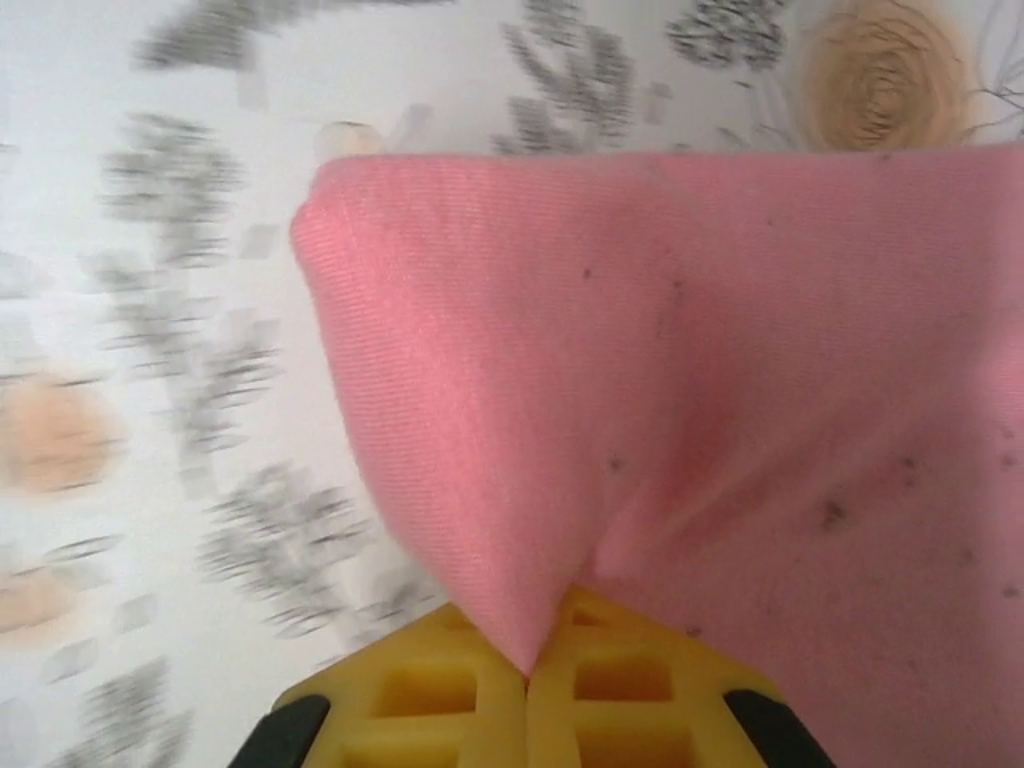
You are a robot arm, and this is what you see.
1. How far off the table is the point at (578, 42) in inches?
About 0.0 inches
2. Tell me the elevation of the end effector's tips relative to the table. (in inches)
About 0.8 inches
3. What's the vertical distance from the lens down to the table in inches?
About 4.3 inches
